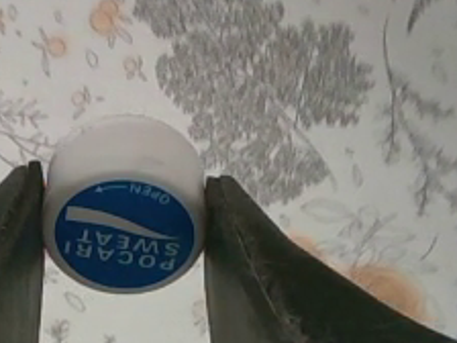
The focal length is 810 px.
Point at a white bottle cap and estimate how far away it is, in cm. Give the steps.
Pixel: (123, 213)
Edges: (125, 117), (125, 292)
Apparent span = 292 - 117 = 175 px
Actual span ≈ 3.0 cm
Distance from the camera = focal length * actual span / apparent span = 810 * 3.0 / 175 = 13.9 cm
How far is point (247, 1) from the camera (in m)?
0.37
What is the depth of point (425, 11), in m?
0.36
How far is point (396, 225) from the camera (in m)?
0.35
